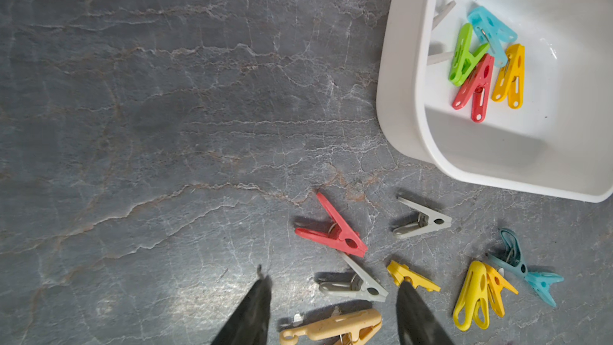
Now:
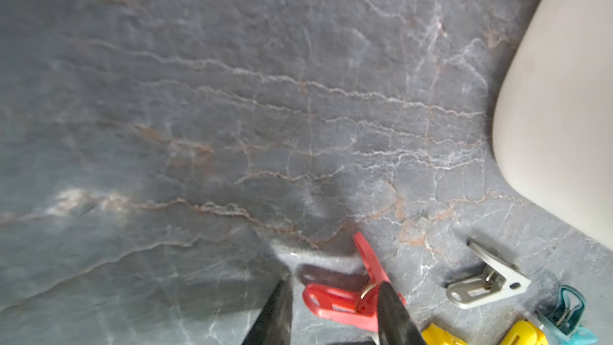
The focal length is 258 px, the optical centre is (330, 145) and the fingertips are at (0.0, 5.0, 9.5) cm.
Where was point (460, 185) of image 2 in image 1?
[377, 161]
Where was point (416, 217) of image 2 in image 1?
[353, 182]
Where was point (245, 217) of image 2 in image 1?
[257, 189]
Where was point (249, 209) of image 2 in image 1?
[259, 185]
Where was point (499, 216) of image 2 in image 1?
[414, 178]
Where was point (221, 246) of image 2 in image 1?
[248, 206]
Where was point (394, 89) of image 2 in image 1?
[318, 116]
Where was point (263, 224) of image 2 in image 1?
[267, 193]
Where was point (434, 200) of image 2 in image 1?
[362, 171]
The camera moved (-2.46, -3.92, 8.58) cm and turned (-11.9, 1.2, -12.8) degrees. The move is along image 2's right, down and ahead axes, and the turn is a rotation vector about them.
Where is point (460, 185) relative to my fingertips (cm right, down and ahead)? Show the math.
Same point in image 1: (377, 161)
Lens distortion: small
Without the rotation = (377, 161) rotated by (11.9, -1.2, 12.8) degrees = (373, 117)
Disparity in x = 373 - 460 = -87 px
Pixels from centre = 373 - 330 = 43 px
Depth = (focal length × move right - pixels from centre × move ahead) / disparity = (258 × (-2.46) - 43 × 8.58) / (-87) = (-634.68 - 368.94) / (-87) = -1003.62 / (-87) = 11.5 cm
Right of the camera = (x - centre x) × depth / focal length = (460 - 330) × 11.5 / 258 = 5.8 cm
Down from the camera = (y - centre y) × depth / focal length = (185 - 145) × 11.5 / 258 = 1.8 cm
Offset = (right, down, depth) - fingertips = (5.8, 1.8, 11.5) - (0.0, 5.0, 9.5) = (5.8, -3.2, 2.0) cm
Is that point where the fingertips would close? no
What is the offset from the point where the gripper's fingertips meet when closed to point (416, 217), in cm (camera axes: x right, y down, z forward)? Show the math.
Same point in image 1: (353, 182)
Lens distortion: small
Without the rotation = (353, 182) rotated by (11.9, -1.2, 12.8) degrees = (345, 132)
Disparity in y = 132 - 217 = -85 px
Pixels from centre = 132 - 145 = -13 px
Depth = (focal length × move down - pixels from centre × move ahead) / disparity = (258 × (-3.92) - (-13) × 8.58) / (-85) = (-1011.36 - (-111.54)) / (-85) = -899.82 / (-85) = 10.6 cm
Right of the camera ≈ 3.5 cm
Down from the camera ≈ 2.8 cm
Offset = (right, down, depth) - fingertips = (3.5, 2.8, 10.6) - (0.0, 5.0, 9.5) = (3.5, -2.2, 1.1) cm
Is that point where the fingertips would close? no
